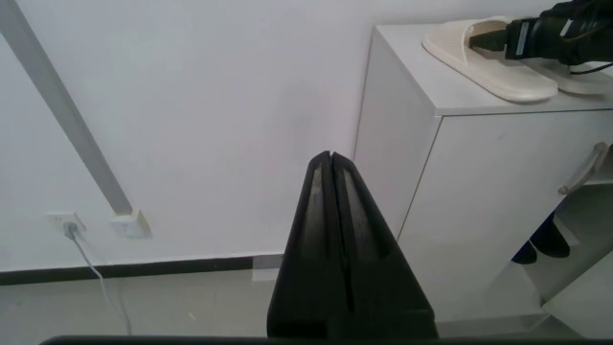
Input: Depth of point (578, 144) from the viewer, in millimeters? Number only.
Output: 339
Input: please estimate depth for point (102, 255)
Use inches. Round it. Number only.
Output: 30
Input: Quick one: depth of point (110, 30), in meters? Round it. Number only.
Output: 0.43
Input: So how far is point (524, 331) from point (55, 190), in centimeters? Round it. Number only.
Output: 112
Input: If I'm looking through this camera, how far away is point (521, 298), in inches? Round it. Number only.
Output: 28
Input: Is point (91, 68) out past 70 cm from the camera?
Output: no
